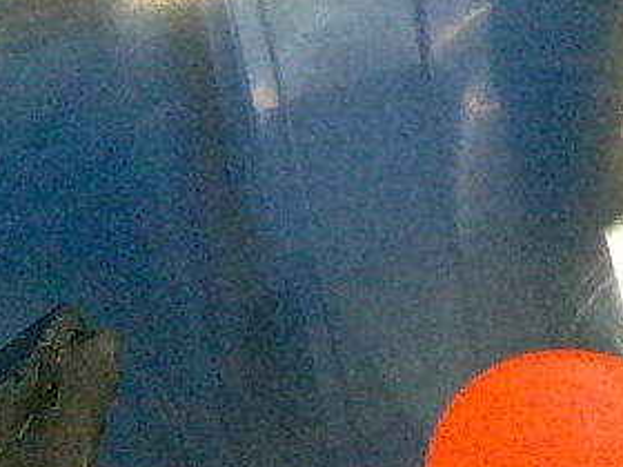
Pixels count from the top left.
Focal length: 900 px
Q1. If you measured from the camera, how much farther would the point at <265, 392> be than the point at <579, 450>?
Options: 7.4 centimeters | 13.4 centimeters
A1. 13.4 centimeters

Q2. Looking at this photo, what's the depth of the point at <219, 394>?
Options: 24.8 centimeters | 12.5 centimeters
A2. 24.8 centimeters

Q3. From this vantage point, how far off is the point at <450, 421>?
Options: 19.5 centimeters | 12.4 centimeters | 7.9 centimeters | 5.0 centimeters
A3. 12.4 centimeters

Q4. How far into the scene is the point at <36, 330>, counting from the camera?
Options: 5.0 centimeters | 10.2 centimeters | 20.9 centimeters
A4. 10.2 centimeters

Q5. what depth is the point at <468, 394> at
Options: 7.5 centimeters | 12.7 centimeters
A5. 12.7 centimeters

Q6. Using depth, how far is the point at <219, 394> from the point at <36, 330>?
Options: 21.9 centimeters | 14.9 centimeters
A6. 14.9 centimeters

Q7. What is the distance between the point at <265, 392> and the point at <450, 421>, measured point to point?
Options: 12.9 centimeters | 28.0 centimeters
A7. 12.9 centimeters

Q8. How long would a straight line from the point at <468, 394> to the point at <579, 450> be?
Options: 17.3 centimeters | 1.8 centimeters | 8.2 centimeters | 3.8 centimeters
A8. 1.8 centimeters

